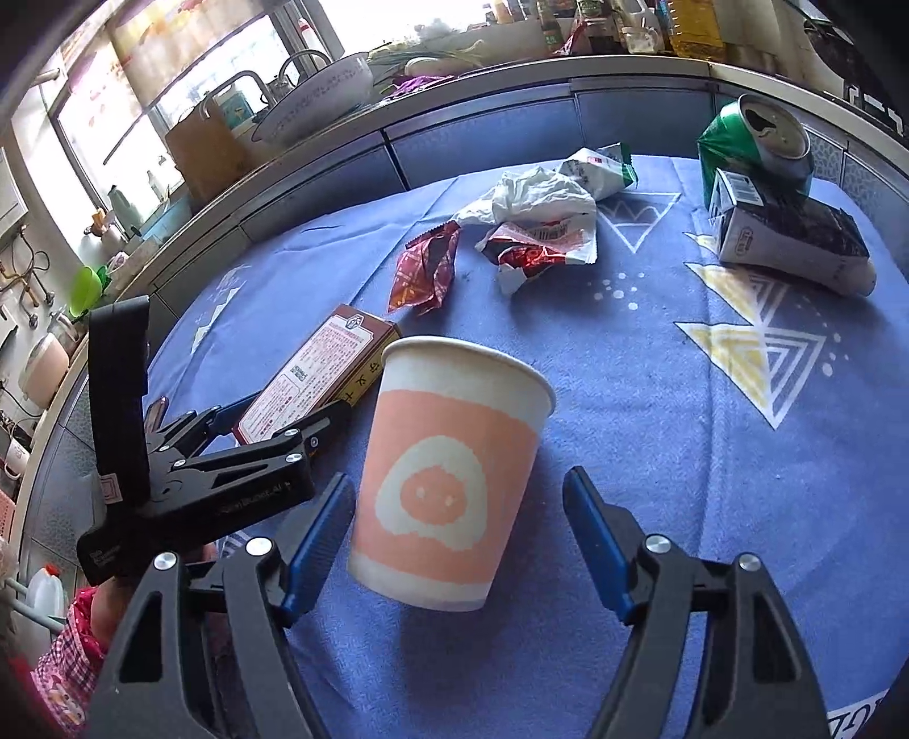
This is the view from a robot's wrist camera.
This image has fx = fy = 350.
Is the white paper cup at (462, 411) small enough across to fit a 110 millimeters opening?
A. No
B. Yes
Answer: B
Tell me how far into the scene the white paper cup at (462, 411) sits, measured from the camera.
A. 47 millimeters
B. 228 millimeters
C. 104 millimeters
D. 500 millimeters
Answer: C
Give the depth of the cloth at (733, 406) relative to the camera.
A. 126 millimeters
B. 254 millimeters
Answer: A
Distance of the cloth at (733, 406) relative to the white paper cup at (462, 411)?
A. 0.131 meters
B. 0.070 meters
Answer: A
